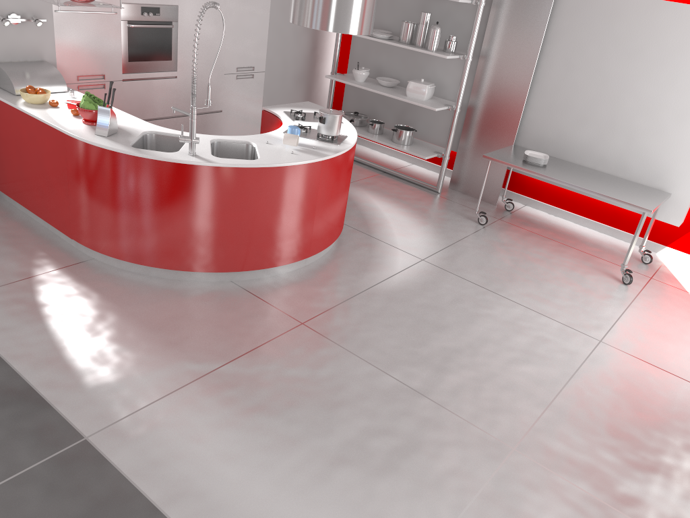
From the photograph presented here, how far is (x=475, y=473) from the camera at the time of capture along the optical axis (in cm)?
293

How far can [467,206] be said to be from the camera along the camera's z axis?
6.31 metres

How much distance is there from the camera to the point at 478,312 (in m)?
4.34

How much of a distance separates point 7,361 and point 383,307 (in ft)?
7.59

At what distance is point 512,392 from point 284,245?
71.9 inches

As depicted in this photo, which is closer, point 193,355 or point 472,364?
point 193,355

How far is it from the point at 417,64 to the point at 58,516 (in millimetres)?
5658

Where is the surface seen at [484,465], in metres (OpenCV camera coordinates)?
(0.70, 1.03, 2.99)

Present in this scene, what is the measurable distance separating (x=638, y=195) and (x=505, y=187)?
4.61ft

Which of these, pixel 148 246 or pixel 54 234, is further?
pixel 54 234

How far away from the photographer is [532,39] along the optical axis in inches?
226

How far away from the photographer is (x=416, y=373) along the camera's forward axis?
358cm

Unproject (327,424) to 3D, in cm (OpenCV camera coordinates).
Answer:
(-9, 85, 309)

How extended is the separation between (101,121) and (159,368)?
5.63 ft

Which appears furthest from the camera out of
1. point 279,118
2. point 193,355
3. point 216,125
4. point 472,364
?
point 216,125

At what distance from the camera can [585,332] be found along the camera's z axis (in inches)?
170

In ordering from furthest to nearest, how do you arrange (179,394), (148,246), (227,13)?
(227,13) → (148,246) → (179,394)

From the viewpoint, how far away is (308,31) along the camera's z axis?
702cm

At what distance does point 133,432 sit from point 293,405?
0.81 m

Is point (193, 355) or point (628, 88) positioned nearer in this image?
point (193, 355)

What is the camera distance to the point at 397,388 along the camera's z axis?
343 centimetres

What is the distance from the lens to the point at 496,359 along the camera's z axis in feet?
12.6

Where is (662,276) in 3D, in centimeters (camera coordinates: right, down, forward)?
(287, 16, 540)
